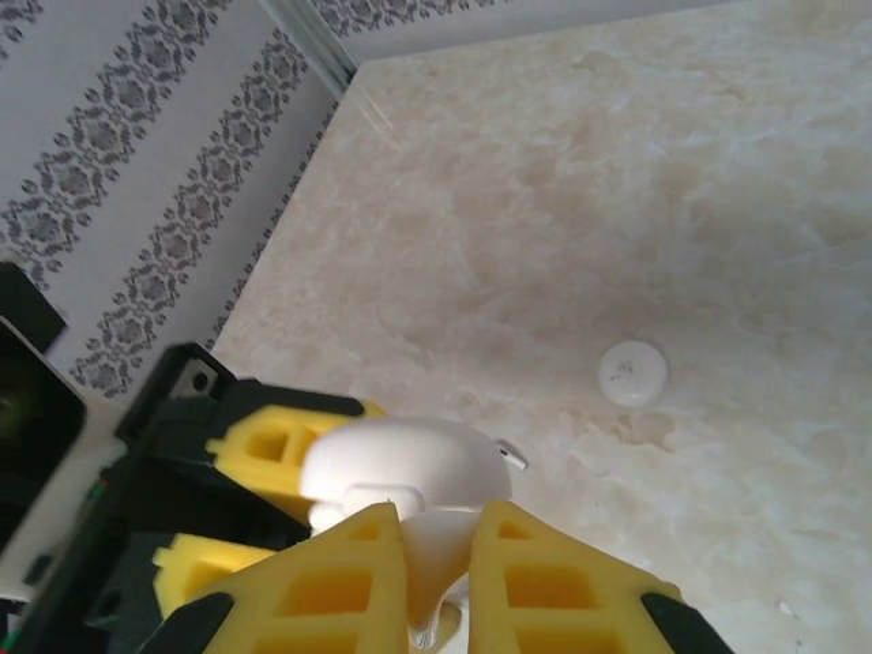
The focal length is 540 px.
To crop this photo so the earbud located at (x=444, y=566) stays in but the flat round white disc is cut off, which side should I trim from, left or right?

right

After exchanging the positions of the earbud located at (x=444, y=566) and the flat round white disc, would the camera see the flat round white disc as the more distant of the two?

no

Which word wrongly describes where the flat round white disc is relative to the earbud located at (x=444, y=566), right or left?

left

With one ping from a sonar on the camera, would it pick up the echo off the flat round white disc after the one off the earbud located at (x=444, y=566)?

yes

